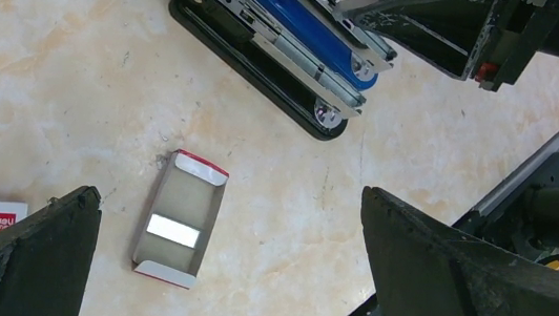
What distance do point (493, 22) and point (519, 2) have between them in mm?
16

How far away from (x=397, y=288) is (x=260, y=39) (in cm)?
19.8

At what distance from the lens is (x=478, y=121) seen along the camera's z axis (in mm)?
475

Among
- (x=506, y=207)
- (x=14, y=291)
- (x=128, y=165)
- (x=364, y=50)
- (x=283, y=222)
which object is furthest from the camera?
(x=506, y=207)

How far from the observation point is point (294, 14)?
326 millimetres

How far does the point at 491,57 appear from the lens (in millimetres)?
262

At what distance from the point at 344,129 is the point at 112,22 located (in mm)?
185

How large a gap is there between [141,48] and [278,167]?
12.3 centimetres

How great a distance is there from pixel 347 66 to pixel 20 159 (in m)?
0.241

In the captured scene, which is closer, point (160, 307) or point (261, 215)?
point (160, 307)

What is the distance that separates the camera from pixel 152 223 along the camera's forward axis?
256 mm

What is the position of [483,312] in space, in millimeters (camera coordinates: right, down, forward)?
(35, 27, 84)

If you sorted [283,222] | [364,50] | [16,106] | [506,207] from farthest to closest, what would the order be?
[506,207], [364,50], [283,222], [16,106]

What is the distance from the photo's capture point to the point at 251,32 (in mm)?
278

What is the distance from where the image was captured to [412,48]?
29.5 centimetres

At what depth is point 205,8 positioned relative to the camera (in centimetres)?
27.1

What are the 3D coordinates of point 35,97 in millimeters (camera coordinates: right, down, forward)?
(-129, -32, 226)

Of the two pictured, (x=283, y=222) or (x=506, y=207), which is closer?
(x=283, y=222)

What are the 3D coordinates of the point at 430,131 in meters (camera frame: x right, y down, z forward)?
(0.135, -0.024, 0.427)

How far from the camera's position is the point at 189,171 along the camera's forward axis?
27.1cm

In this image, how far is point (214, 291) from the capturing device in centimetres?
28.5

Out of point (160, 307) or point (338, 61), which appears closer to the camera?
point (160, 307)

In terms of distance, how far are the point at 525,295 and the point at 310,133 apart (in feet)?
0.880
